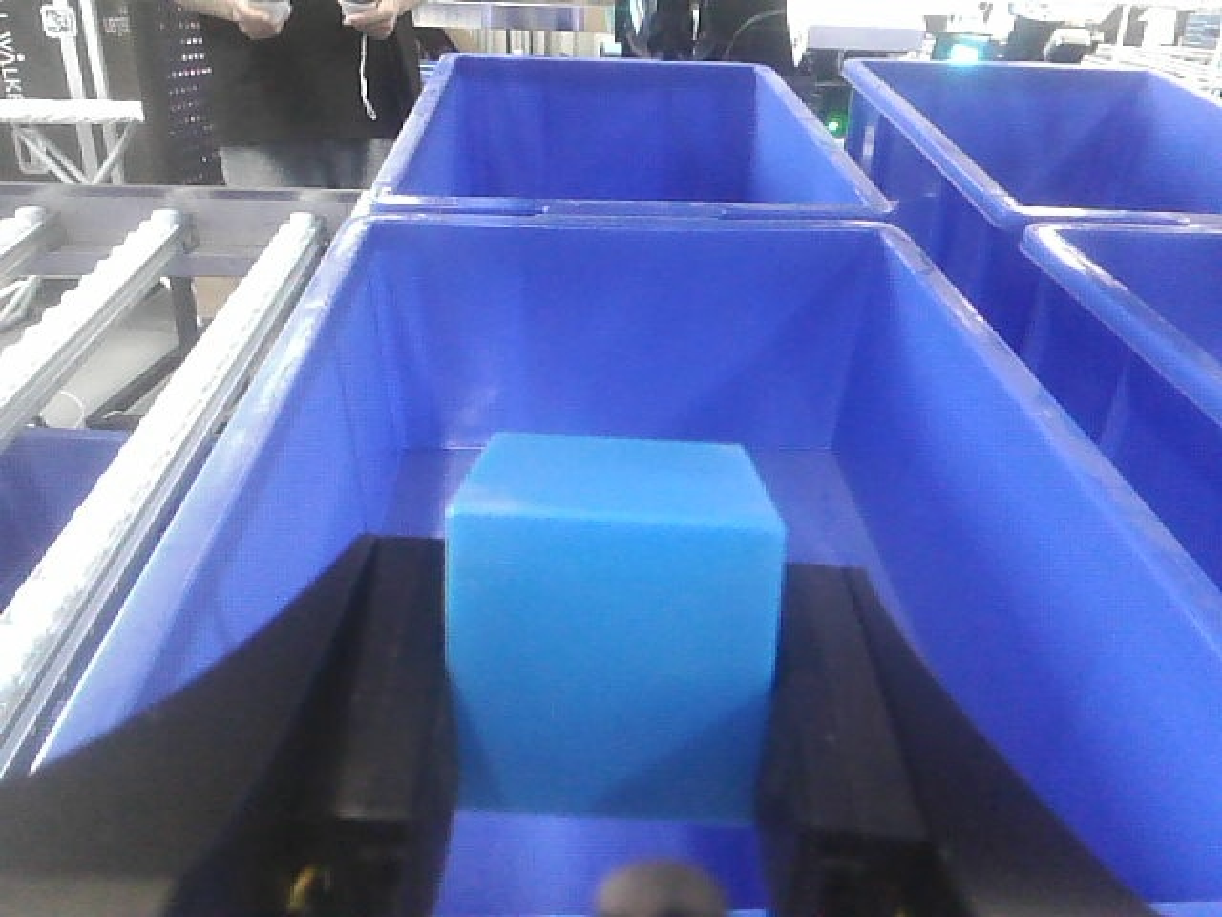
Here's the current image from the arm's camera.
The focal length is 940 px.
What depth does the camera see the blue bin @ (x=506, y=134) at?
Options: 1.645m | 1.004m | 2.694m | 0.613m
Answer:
1.004m
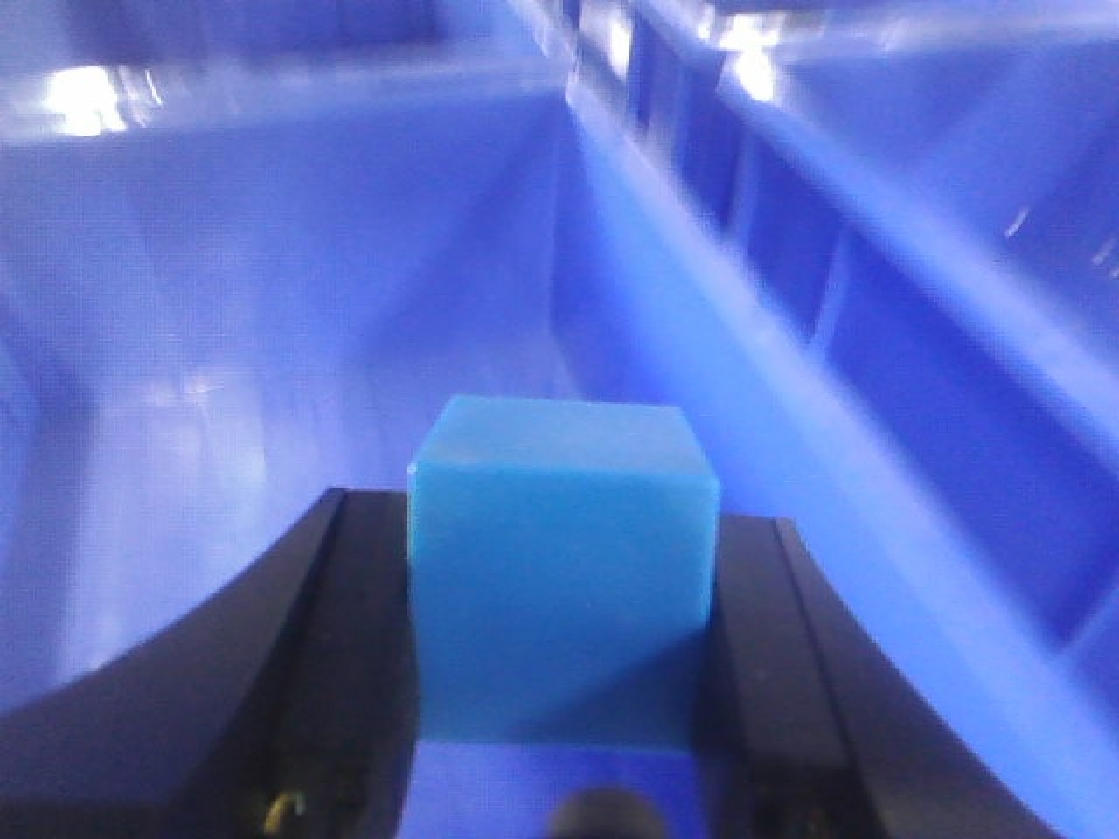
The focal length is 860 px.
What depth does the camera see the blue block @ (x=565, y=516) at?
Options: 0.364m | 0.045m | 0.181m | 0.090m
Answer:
0.090m
